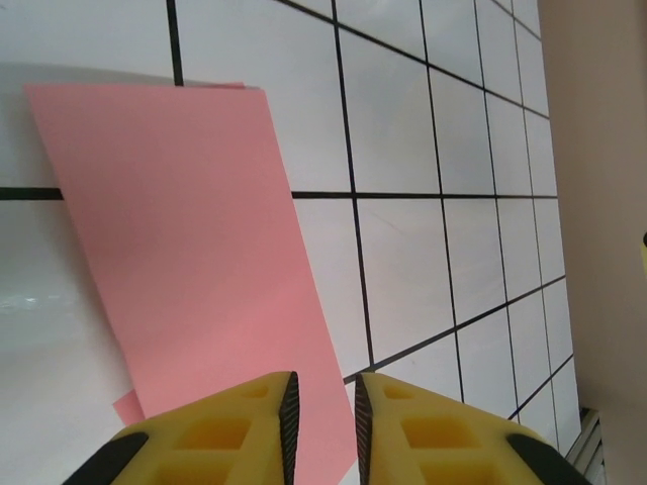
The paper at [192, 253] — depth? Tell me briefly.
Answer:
Along the camera's viewing axis, the paper at [192, 253] is 16.0 cm out.
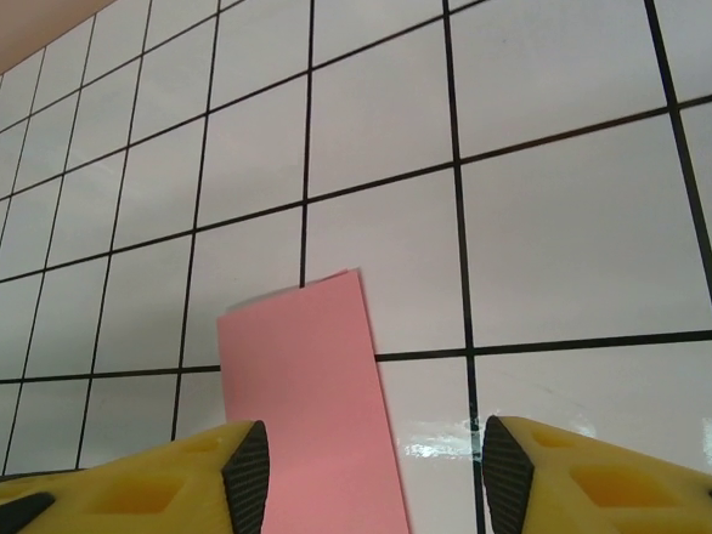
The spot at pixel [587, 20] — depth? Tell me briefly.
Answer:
Along the camera's viewing axis, the spot at pixel [587, 20] is 23.8 cm out.
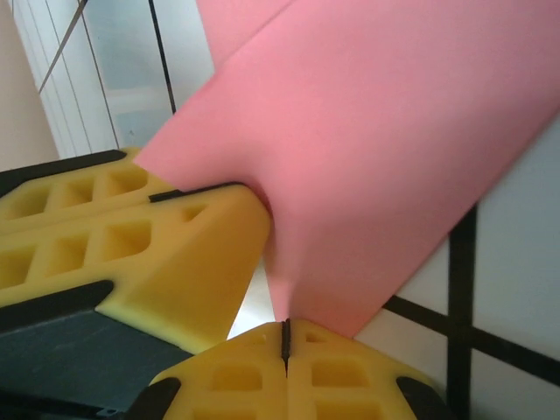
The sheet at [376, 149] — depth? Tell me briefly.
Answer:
Along the camera's viewing axis, the sheet at [376, 149] is 5.7 cm out.
